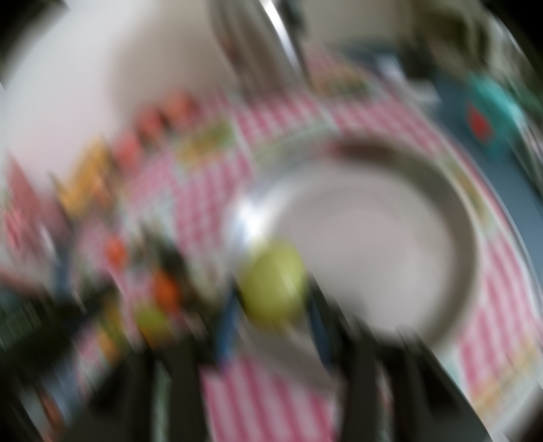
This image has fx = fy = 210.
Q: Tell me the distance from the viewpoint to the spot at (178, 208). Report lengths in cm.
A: around 26.5 centimetres
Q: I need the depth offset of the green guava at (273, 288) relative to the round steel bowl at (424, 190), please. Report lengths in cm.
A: around -5.1 centimetres
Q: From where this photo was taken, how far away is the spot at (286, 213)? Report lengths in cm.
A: around 20.6 centimetres
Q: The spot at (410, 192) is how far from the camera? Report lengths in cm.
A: around 16.7 centimetres
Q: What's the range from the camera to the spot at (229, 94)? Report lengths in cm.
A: around 35.9 centimetres
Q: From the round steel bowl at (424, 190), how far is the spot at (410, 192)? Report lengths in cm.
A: around 1.5 centimetres
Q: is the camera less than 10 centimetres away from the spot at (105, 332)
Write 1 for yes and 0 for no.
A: 0
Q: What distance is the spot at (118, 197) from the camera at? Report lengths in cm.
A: around 35.0 centimetres
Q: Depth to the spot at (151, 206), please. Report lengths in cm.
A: around 29.1 centimetres
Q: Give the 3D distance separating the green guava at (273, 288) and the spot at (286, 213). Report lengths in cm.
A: around 11.2 centimetres
